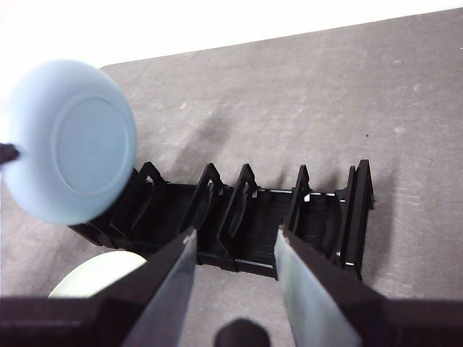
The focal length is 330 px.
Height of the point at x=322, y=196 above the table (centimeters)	2
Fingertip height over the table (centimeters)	24
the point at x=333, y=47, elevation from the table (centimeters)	0
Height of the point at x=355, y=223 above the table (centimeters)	8
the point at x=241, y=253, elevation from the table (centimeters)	2
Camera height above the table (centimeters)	35
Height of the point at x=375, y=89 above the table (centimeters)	0
